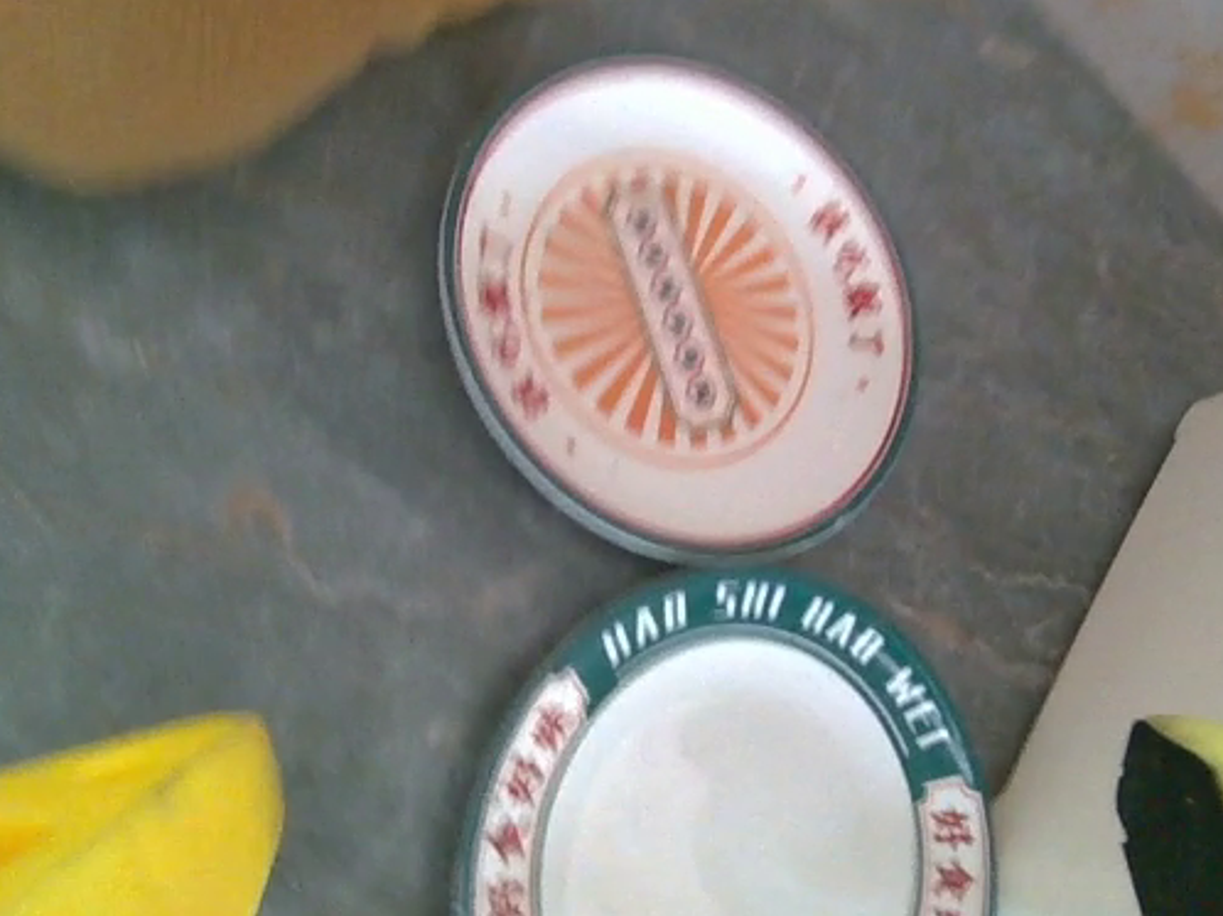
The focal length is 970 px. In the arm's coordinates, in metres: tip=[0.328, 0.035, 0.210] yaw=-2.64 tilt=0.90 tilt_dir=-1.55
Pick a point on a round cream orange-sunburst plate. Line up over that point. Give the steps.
Round cream orange-sunburst plate: at (681, 313)
Going straight down, the gripper lands at: (342, 745)
Error right in the picture ~ 0.099 m
Error up in the picture ~ 0.141 m
Picture right, in the arm's axes = (cos(yaw), sin(yaw)) = (cos(-2.64), sin(-2.64)) = (-0.877, -0.481)
Picture up, in the arm's axes = (-sin(yaw), cos(yaw)) = (0.481, -0.877)
Move = error right * picture right + error up * picture up = 0.099 * (-0.877, -0.481) + 0.141 * (0.481, -0.877) = (-0.019, -0.171) m
New position = tip + move = (0.328, 0.035) + (-0.019, -0.171) = (0.309, -0.136) m
Length of the move = sqrt((-0.019)**2 + (-0.171)**2) = 0.172 m
Lined up already (within 0.02 m)? 0.172 >= 0.02, so no
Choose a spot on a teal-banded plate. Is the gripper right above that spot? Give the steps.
Teal-banded plate: at (730, 801)
Going straight down, the gripper lands at: (342, 745)
Error right in the picture ~ 0.117 m
Error up in the picture ~ -0.018 m
Picture right, in the arm's axes = (cos(yaw), sin(yaw)) = (cos(-2.64), sin(-2.64)) = (-0.877, -0.481)
Picture up, in the arm's axes = (-sin(yaw), cos(yaw)) = (0.481, -0.877)
Move = error right * picture right + error up * picture up = 0.117 * (-0.877, -0.481) + (-0.018) * (0.481, -0.877) = (-0.111, -0.040) m
New position = tip + move = (0.328, 0.035) + (-0.111, -0.040) = (0.217, -0.005) m
Length of the move = sqrt((-0.111)**2 + (-0.040)**2) = 0.118 m
Lined up (within 0.02 m)? 0.118 >= 0.02, so no
